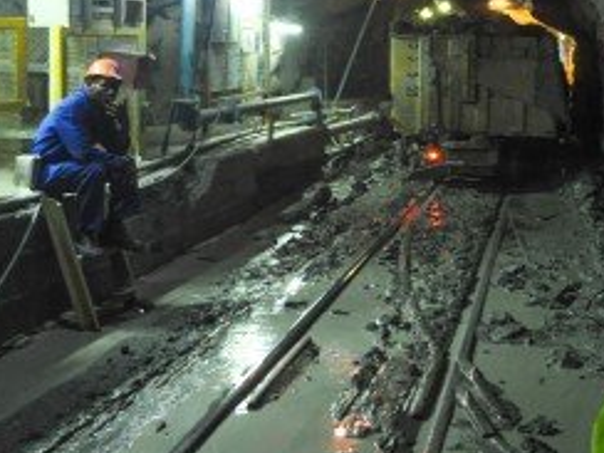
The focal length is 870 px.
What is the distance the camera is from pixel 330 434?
572cm

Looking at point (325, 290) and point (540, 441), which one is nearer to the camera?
point (540, 441)

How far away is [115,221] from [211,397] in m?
2.73

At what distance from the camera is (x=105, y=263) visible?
8898 mm

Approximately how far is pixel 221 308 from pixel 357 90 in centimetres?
2139

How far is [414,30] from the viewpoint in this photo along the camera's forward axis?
17.1 meters

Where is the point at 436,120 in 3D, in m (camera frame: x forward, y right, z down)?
(16.33, 2.58, -2.04)

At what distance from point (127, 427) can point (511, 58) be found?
11.9 metres

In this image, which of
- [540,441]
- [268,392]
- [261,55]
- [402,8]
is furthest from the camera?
[402,8]

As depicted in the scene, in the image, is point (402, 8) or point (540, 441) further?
point (402, 8)

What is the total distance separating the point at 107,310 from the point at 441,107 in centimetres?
944

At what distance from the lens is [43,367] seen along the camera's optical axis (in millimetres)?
7219

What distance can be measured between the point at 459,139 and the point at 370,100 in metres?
10.2

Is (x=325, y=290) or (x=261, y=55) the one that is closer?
(x=325, y=290)

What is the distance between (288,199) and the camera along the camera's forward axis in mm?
14757

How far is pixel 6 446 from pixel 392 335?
3098 mm

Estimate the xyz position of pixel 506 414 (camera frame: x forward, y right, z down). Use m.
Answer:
(5.82, 1.38, 1.27)

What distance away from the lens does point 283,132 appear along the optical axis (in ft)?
50.3

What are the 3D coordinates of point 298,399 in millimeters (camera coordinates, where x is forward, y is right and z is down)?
(6332, -1, 1216)

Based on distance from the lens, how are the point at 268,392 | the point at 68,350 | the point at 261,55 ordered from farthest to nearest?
the point at 261,55 > the point at 68,350 > the point at 268,392

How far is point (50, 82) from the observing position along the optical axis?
37.5ft

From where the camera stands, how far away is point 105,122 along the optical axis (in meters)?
8.60

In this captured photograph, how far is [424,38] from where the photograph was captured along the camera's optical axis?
1644 cm
